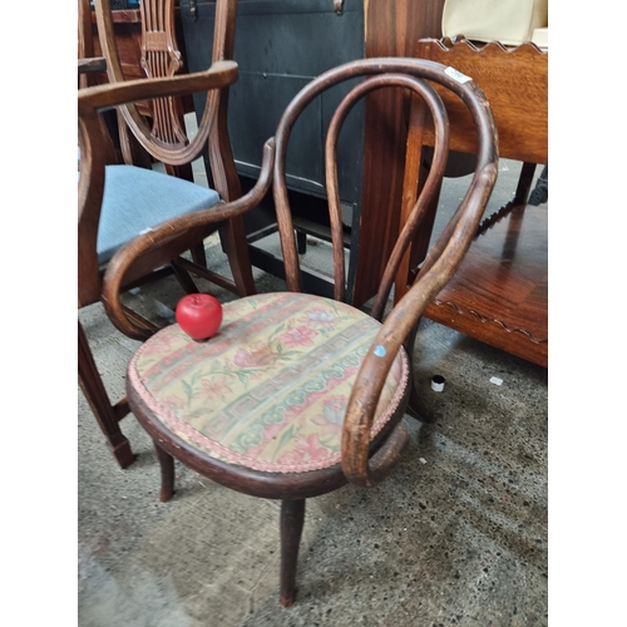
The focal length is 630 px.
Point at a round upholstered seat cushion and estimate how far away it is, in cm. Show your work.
Pixel: (263, 381)
Edge pixels: (136, 391), (406, 366)
Apparent size = √((406 - 136)² + (391 - 366)²) = 271 px
Real size ≈ 39.2 cm
Distance = focal length · real size / apparent size = 630 · 39.2 / 271 = 91.1 cm
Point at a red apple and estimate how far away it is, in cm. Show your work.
Pixel: (198, 315)
Edge pixels: (183, 296), (213, 334)
Apparent size = √((213 - 183)² + (334 - 296)²) = 48 px
Real size ≈ 7.3 cm
Distance = focal length · real size / apparent size = 630 · 7.3 / 48 = 95.8 cm
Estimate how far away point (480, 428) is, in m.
1.344
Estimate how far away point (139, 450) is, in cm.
130.4
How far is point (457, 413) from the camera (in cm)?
138.1
